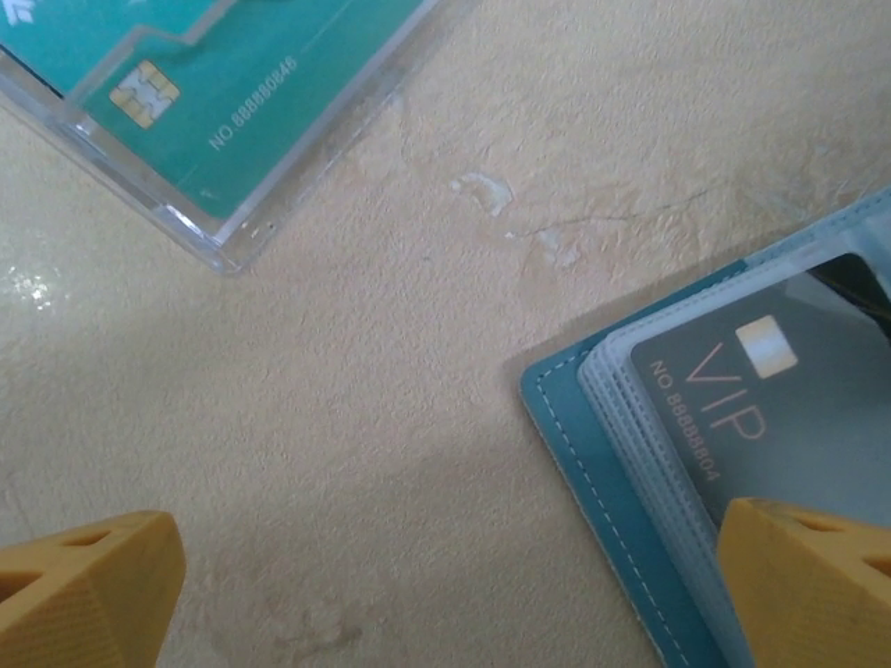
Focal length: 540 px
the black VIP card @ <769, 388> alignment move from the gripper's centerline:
Right 64 millimeters and up 15 millimeters
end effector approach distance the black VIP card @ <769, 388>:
22 millimeters
